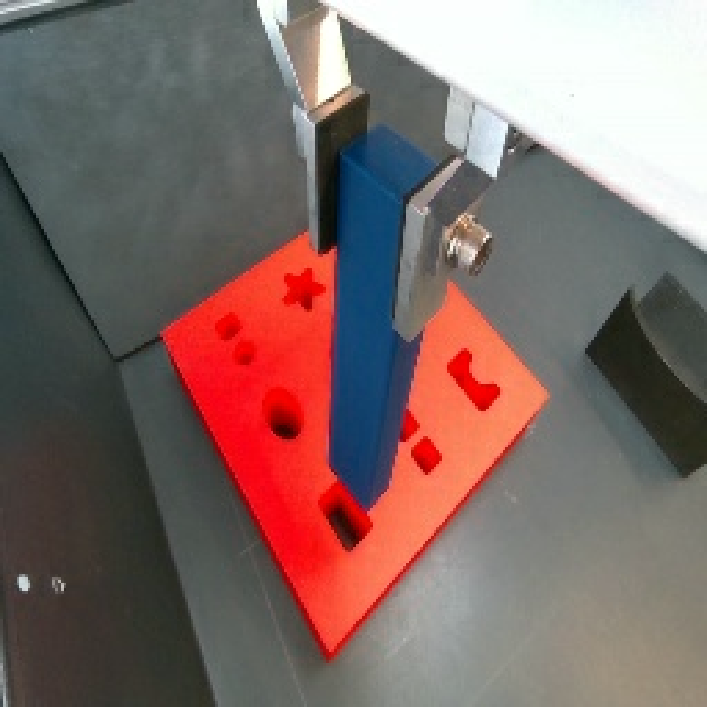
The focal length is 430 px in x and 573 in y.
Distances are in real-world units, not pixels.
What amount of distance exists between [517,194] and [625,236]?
0.132 meters

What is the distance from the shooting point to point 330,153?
0.137 meters

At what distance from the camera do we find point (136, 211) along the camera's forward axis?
38.6 centimetres

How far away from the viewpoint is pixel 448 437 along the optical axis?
1.096ft

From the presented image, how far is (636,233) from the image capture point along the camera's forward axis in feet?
1.701

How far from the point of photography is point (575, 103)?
6.5cm

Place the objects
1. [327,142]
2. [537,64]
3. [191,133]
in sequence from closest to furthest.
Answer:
[537,64] → [327,142] → [191,133]

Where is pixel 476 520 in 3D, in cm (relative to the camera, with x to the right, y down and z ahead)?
(10.9, 10.2, 35.9)

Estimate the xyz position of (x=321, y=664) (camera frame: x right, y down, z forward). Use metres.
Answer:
(-0.017, 0.166, 0.308)

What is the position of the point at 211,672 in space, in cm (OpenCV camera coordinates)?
(-9.4, 16.7, 30.2)

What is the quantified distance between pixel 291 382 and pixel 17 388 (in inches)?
6.98

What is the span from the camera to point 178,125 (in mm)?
389

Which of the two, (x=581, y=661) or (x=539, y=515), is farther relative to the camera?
(x=539, y=515)

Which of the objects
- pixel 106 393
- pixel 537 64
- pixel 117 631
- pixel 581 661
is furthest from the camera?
pixel 106 393

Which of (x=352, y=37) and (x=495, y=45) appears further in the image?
(x=352, y=37)

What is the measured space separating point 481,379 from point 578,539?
0.129 meters

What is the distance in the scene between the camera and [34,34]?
33.9cm

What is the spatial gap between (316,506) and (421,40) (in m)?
0.259

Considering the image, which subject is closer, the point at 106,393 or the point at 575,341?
the point at 106,393

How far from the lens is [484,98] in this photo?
0.075 m

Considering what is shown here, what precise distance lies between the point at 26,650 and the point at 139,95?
328mm

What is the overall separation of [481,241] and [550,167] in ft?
1.744

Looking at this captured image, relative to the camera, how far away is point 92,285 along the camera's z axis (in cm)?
38.1
